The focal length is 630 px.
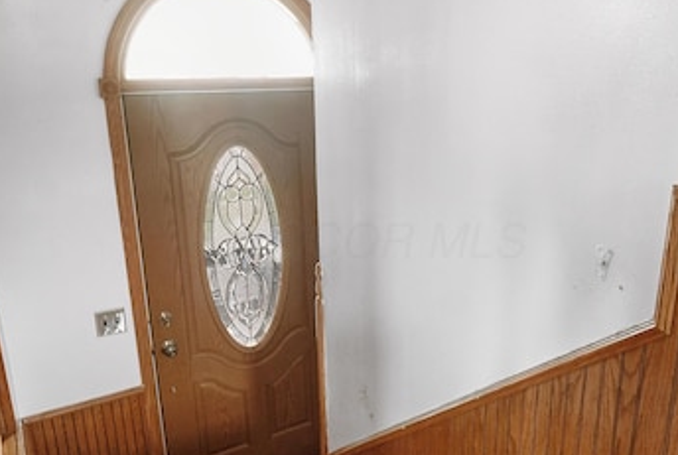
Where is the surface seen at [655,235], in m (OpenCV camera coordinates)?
(0.70, 0.02, 1.32)

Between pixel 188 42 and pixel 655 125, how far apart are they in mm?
2396

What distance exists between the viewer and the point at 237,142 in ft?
10.5

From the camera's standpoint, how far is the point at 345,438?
275cm

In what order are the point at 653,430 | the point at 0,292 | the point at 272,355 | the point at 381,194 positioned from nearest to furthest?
the point at 653,430 < the point at 381,194 < the point at 0,292 < the point at 272,355

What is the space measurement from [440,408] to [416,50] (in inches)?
46.9

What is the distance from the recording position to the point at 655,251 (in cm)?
132

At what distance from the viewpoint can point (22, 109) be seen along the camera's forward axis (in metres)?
2.73

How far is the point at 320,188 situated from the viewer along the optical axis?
2.69 m

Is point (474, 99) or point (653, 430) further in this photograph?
point (474, 99)

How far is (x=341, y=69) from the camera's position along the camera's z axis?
7.84 ft

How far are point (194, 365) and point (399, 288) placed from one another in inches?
60.2

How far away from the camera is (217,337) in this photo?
11.1 feet

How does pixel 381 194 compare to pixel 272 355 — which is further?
pixel 272 355

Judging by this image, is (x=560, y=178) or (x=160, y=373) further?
(x=160, y=373)

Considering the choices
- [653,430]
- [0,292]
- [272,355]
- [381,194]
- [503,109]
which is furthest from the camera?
[272,355]

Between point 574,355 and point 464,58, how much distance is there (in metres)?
0.90

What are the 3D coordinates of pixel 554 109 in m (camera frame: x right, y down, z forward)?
(0.55, -0.30, 1.54)

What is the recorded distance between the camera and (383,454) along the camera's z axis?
243 centimetres

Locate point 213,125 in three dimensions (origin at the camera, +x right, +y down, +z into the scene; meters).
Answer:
(-0.59, -0.49, 3.11)

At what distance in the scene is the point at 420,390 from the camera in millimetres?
2244

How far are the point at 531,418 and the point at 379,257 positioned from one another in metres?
0.88

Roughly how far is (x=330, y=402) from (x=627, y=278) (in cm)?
177
